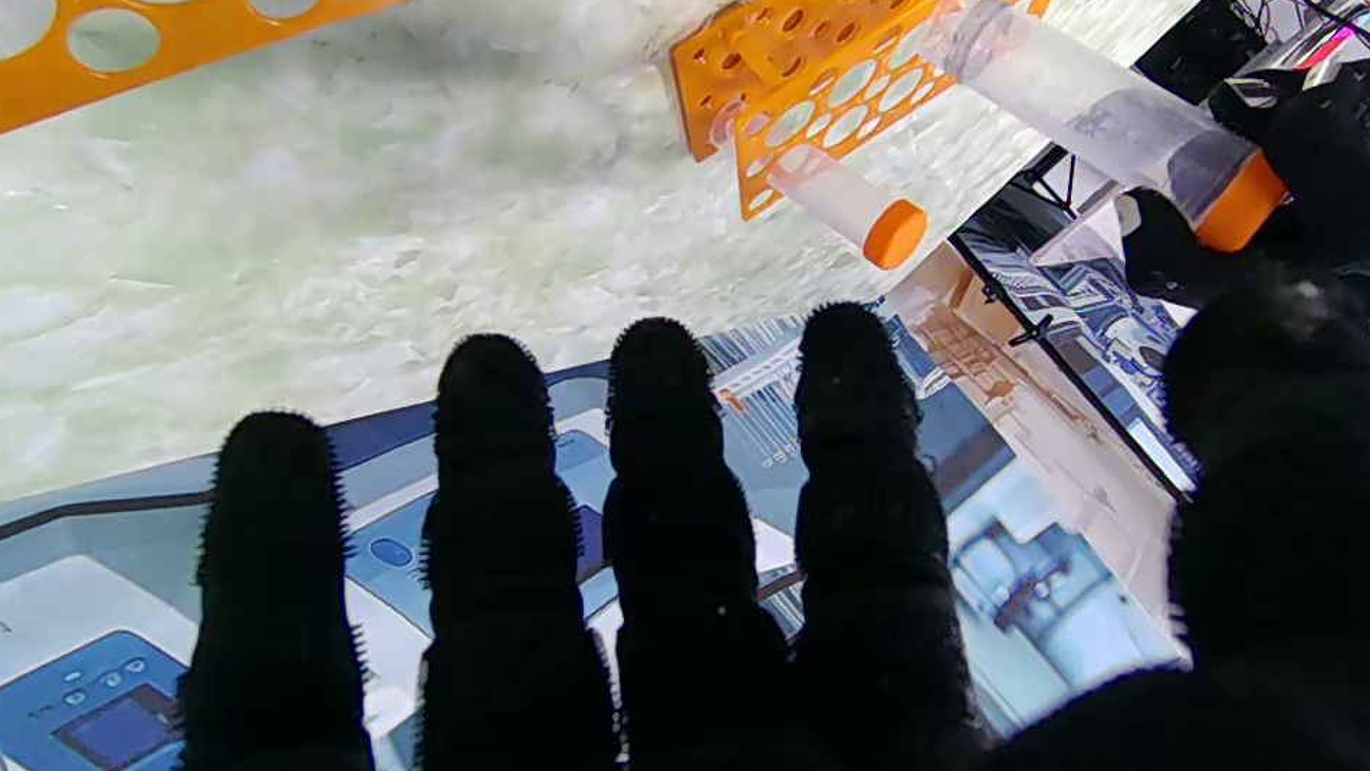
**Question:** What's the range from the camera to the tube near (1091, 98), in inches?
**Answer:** 9.5 in

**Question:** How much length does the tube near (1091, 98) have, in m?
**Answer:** 0.118 m

